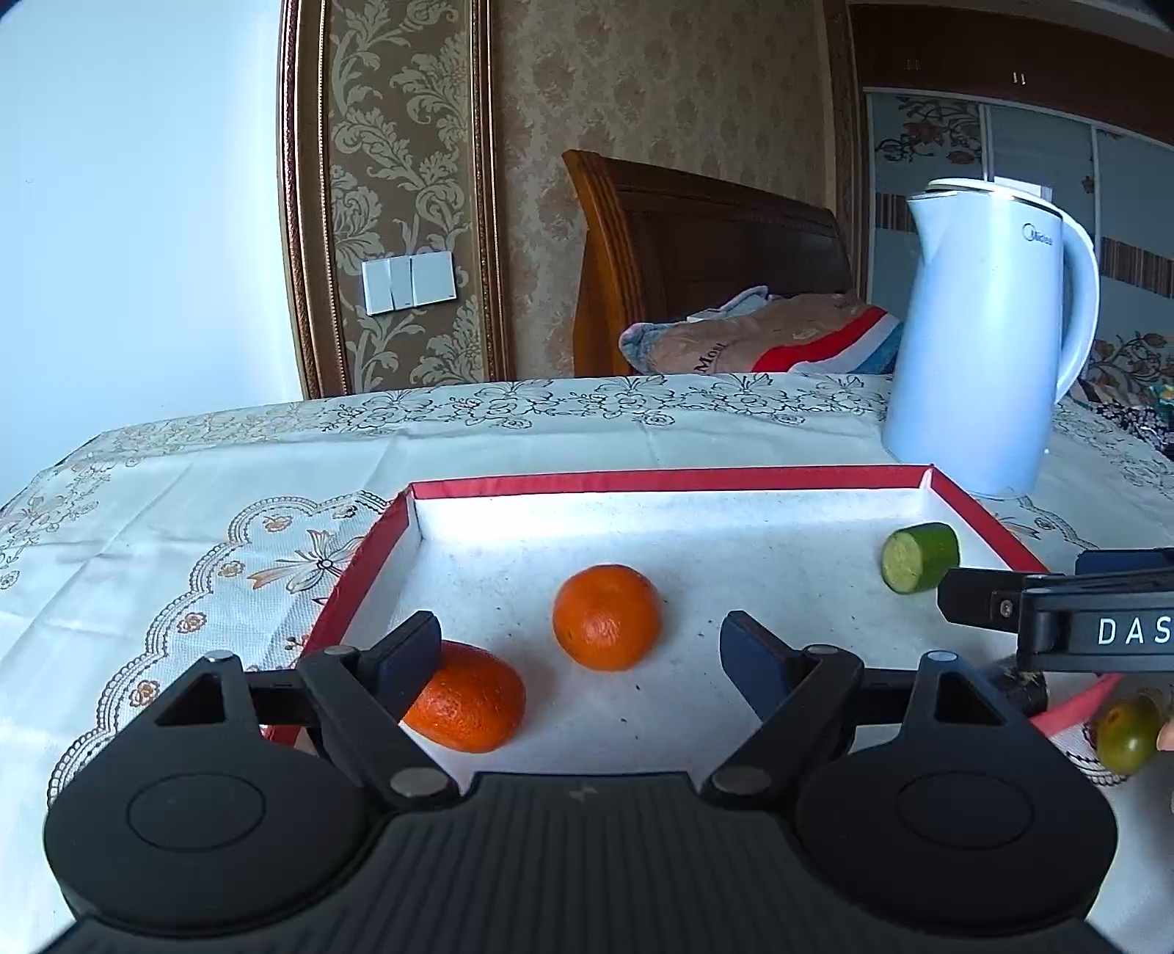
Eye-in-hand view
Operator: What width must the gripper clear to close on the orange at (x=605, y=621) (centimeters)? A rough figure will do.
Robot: 4
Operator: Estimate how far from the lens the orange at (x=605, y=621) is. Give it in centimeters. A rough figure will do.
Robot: 20
